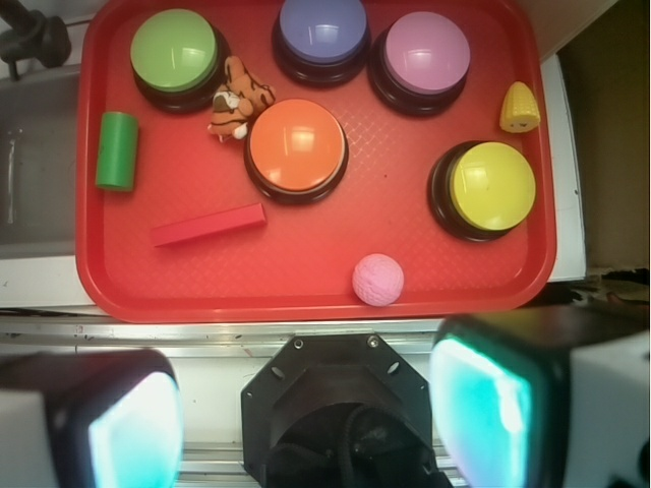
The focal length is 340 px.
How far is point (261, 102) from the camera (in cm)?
25.7
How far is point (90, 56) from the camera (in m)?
0.277
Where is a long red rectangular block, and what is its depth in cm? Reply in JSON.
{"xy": [208, 225], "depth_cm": 25.7}
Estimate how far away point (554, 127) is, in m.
0.295
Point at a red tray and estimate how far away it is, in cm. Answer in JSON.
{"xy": [305, 276], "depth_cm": 28.5}
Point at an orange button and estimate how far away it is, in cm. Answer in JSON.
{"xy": [297, 145], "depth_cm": 25.4}
